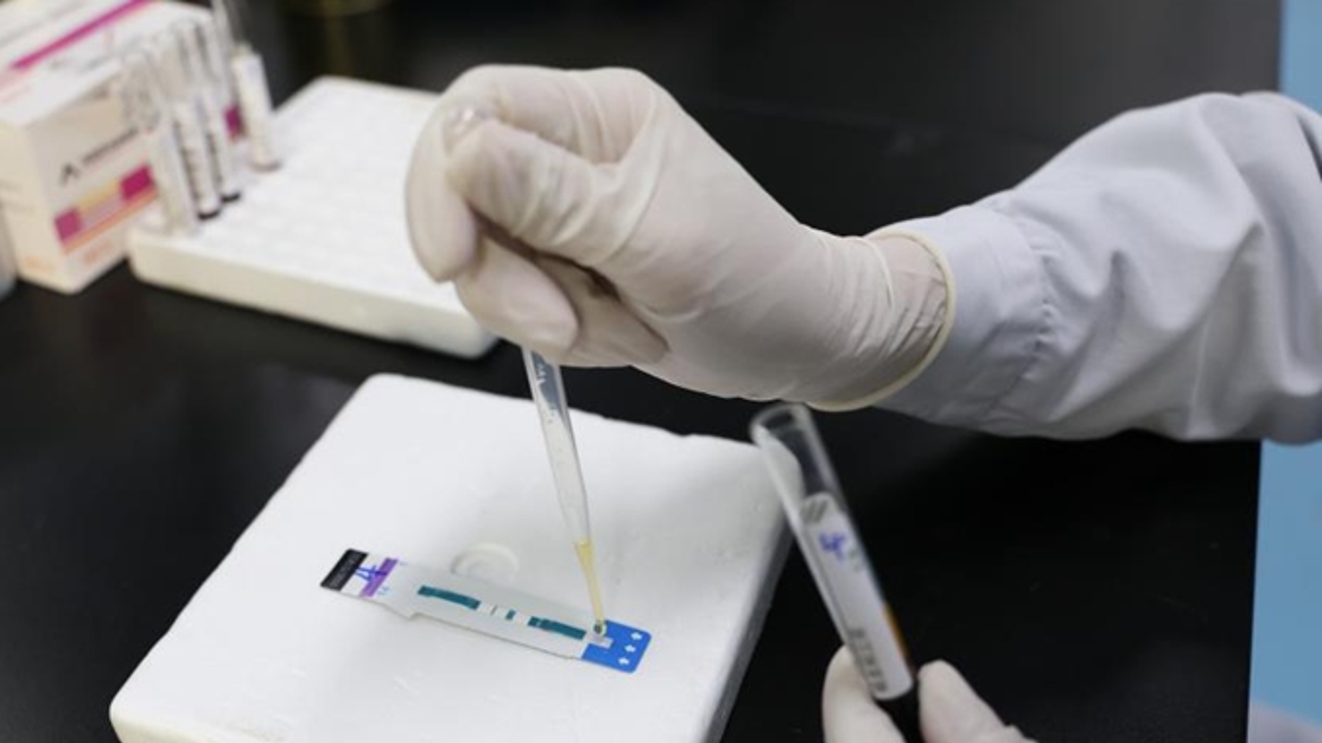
Relative to the camera, is the rack with holes nearer than the white foam block seen at (472, 693)? Reply YES or NO.
Answer: NO
Distance, the rack with holes seen at (322, 227) to the test tube seen at (839, 560), in cm? Just the number.
Answer: 31.5
Estimate the camera's range to the lab coat cuff seen at (977, 318). Measure in cm. Just the number.
Answer: 60.1
